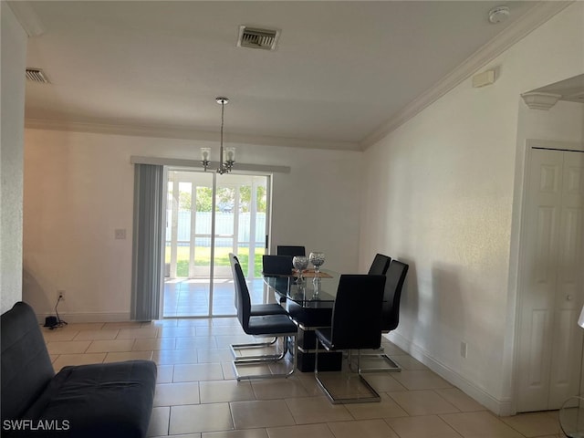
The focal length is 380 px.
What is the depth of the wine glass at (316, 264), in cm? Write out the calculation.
Edge pixels: (316, 251), (316, 280)
True span: about 28.3 cm
Apparent span = 280 - 251 = 29 px
Distance = focal length * true span / apparent span = 380 * 28.3 / 29 = 370.8 cm
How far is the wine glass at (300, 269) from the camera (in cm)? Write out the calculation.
Edge pixels: (300, 255), (300, 284)
True span: about 28.2 cm
Apparent span = 284 - 255 = 29 px
Distance = focal length * true span / apparent span = 380 * 28.2 / 29 = 369.5 cm
